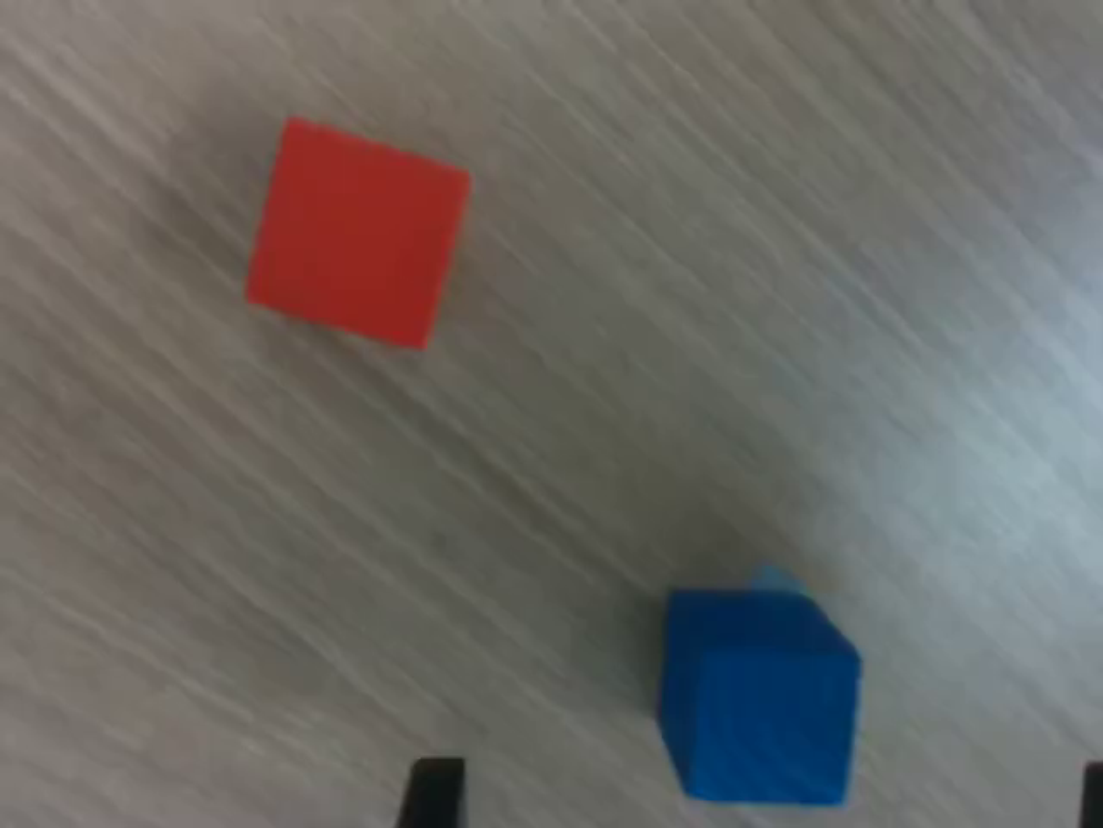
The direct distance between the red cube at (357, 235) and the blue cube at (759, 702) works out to 4 inches.
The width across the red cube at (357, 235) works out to 1 inch.
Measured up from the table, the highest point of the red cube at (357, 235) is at 1 inch.
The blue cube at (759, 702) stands 1 inch high.
